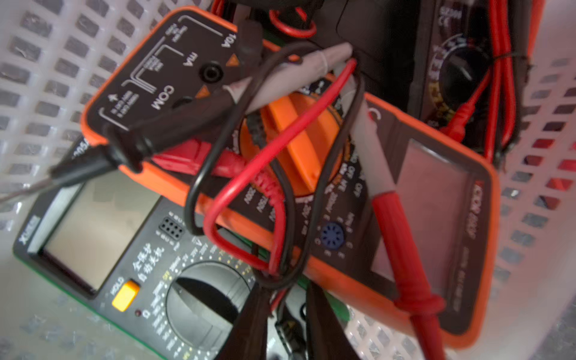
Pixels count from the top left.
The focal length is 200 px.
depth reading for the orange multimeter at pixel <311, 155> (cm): 7.9
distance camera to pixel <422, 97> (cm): 11.3
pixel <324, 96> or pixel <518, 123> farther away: pixel <518, 123>
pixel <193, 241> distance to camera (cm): 10.0
